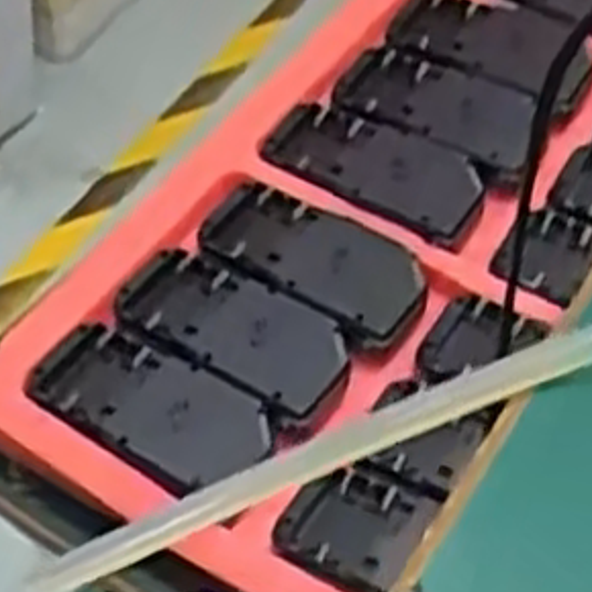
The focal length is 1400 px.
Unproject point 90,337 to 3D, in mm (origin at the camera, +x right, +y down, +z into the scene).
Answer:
(-95, 20, 655)

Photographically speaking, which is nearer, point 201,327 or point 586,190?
point 201,327

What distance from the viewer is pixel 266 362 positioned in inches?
24.93

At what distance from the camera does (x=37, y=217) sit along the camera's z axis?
1376 mm

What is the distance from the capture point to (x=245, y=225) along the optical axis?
2.283ft

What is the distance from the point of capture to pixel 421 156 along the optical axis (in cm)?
72.7

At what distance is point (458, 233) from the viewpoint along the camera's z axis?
0.690 meters

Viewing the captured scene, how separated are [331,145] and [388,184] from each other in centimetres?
3.6

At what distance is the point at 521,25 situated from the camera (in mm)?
810

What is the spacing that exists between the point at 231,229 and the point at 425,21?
0.661 feet

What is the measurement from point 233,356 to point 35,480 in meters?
0.105

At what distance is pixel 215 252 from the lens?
0.683m

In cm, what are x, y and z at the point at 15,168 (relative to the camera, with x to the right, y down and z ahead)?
(-27.1, -12.2, 137.8)

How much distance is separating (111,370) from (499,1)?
1.085 feet

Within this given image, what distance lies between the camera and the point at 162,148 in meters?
1.399

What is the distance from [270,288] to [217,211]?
0.059 metres

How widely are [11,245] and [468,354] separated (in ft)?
2.561

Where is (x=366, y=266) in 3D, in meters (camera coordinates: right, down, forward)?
(0.035, -0.014, 0.695)

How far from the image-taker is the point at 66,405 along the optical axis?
635mm
